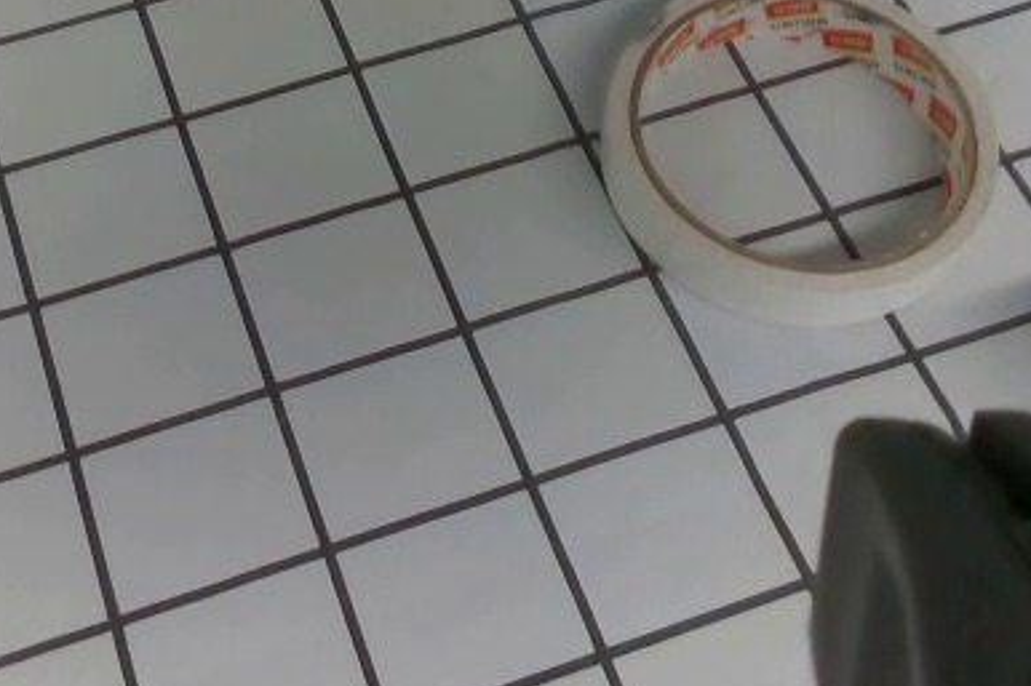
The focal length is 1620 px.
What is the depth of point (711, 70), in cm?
43.4
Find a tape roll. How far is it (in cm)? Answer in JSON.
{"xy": [797, 12], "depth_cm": 43.1}
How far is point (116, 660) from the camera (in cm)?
35.0
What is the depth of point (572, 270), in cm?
40.2
